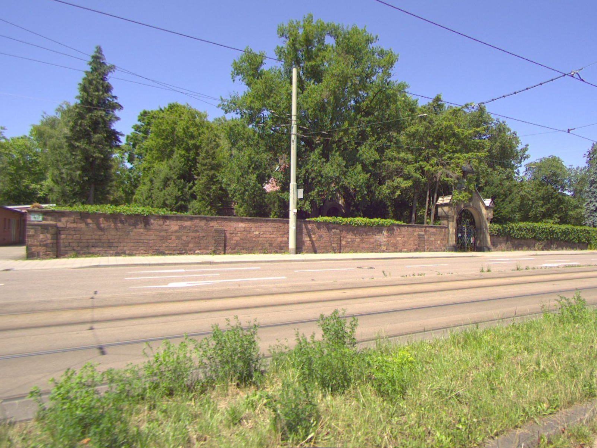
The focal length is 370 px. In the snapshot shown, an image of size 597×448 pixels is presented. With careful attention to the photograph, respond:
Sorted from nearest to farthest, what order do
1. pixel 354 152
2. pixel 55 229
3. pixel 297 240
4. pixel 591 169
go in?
pixel 55 229 → pixel 297 240 → pixel 354 152 → pixel 591 169

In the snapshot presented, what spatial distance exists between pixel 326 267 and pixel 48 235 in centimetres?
1202

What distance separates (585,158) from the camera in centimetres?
4843

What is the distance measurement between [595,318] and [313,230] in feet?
57.9

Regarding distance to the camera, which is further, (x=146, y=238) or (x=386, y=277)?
(x=146, y=238)

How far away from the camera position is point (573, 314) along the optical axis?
17.8 ft

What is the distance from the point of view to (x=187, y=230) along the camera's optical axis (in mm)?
19143

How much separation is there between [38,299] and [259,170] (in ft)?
79.7

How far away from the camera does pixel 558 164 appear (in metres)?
47.9

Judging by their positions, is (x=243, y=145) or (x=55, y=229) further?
(x=243, y=145)

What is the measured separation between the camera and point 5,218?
111 ft

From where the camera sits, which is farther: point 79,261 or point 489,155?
point 489,155

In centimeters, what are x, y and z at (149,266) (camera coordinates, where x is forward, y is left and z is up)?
(1400, 553, -154)

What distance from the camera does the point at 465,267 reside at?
16.3 m

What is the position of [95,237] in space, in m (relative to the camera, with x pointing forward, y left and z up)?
(17.33, 9.25, -0.60)

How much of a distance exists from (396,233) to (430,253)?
341 centimetres

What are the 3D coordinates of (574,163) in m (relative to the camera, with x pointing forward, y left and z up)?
(51.74, -40.47, 8.53)

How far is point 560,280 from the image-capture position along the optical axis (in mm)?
11697

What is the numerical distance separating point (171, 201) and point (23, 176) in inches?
2633

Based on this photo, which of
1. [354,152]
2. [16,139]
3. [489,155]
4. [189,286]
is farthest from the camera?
[16,139]

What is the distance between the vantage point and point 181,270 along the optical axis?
13.5 meters

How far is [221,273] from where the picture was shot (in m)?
12.8

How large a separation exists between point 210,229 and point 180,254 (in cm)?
232
